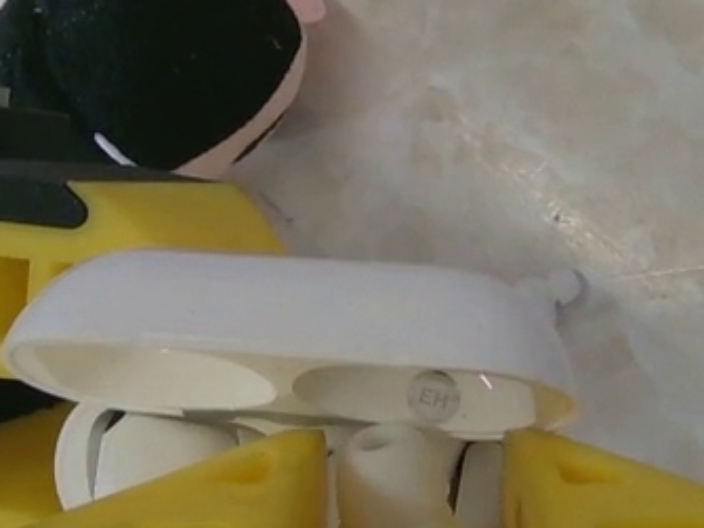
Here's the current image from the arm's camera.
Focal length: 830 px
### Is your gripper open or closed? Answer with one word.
Open

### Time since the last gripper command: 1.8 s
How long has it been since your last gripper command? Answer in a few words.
1.8 seconds

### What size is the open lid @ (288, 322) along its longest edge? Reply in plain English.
I make the open lid @ (288, 322) about 2.2 in.

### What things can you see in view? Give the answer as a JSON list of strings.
["white earbud case with its lid open", "white earbud", "yellow gripper fingers", "yellow and black object", "black and pale pink plush-looking object", "marbled light surface"]

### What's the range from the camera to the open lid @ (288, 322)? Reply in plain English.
Looks like 3.1 in.

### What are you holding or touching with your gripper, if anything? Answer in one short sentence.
Your yellow fingers are on either side of a white earbud in its case, but it isn't clear whether they are touching it.

